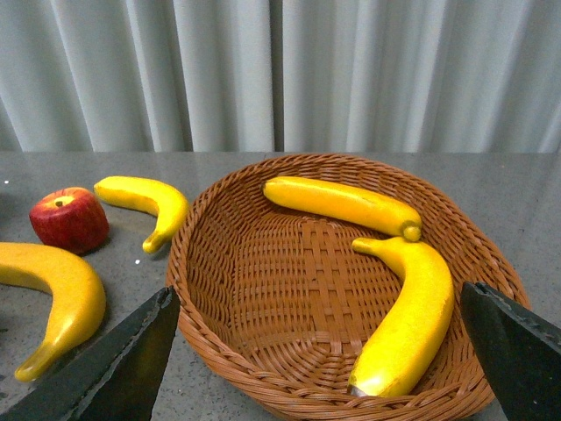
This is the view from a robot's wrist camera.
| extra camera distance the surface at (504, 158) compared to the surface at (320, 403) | 468 mm |
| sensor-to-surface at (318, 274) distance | 337 mm |
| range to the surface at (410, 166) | 607 mm |
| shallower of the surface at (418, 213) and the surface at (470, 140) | the surface at (418, 213) |
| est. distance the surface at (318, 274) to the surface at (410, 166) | 359 mm |
